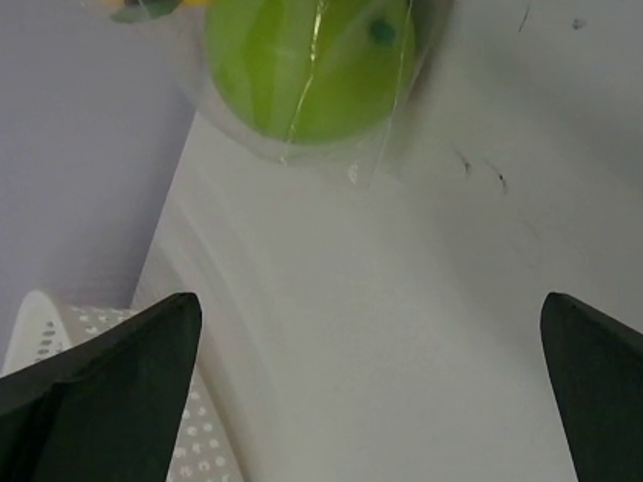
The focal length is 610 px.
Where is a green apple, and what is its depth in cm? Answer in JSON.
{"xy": [310, 30], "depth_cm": 21.3}
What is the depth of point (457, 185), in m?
0.248
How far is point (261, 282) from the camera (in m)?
0.352
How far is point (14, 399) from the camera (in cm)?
8.2
